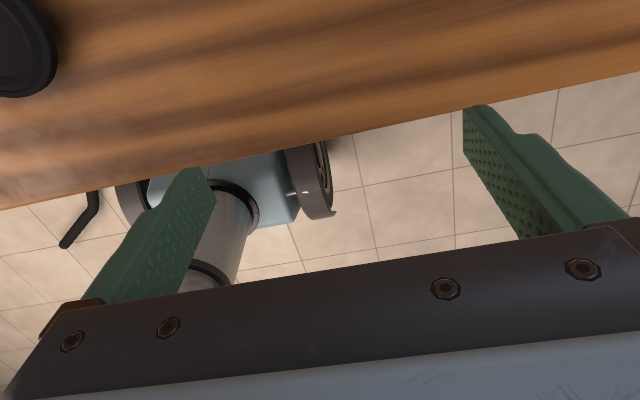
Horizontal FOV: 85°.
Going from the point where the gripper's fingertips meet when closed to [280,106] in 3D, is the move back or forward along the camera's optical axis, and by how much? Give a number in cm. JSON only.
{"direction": "forward", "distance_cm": 15.9}

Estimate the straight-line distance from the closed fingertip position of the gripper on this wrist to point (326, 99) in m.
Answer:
0.170

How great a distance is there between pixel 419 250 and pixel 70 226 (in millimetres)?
1429

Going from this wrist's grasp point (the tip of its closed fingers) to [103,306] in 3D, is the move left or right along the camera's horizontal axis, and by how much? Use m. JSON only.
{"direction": "left", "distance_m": 0.050}

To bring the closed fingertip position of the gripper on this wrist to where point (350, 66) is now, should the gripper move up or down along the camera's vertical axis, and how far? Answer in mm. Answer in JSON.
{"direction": "up", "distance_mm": 92}

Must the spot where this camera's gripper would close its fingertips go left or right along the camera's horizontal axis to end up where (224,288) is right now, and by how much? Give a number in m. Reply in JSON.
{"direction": "left", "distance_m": 0.023}

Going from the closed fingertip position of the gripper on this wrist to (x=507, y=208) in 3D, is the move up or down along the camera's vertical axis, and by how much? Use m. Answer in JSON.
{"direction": "down", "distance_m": 0.020}

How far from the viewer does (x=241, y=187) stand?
0.851 metres

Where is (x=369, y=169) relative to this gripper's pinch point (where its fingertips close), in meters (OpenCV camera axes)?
(0.171, -0.090, 1.096)

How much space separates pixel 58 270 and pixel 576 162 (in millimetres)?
2136

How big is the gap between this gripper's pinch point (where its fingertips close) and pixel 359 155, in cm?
108.0

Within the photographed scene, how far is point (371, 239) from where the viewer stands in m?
1.443

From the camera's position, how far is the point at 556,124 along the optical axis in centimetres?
113.8

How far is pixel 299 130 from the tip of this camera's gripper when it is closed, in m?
0.180

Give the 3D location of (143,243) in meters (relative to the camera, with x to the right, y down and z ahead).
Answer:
(-0.057, 0.014, 0.114)

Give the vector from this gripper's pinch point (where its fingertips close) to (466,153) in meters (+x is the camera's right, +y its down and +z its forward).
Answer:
(0.055, -0.001, -0.010)

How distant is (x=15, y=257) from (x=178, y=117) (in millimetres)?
1739

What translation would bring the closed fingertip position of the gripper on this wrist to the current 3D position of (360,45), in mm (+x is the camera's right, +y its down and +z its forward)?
(29, -105, 129)

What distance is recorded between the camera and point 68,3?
26.6 cm

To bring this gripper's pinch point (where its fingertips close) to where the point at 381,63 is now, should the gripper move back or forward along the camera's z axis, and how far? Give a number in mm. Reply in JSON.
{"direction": "forward", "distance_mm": 136}
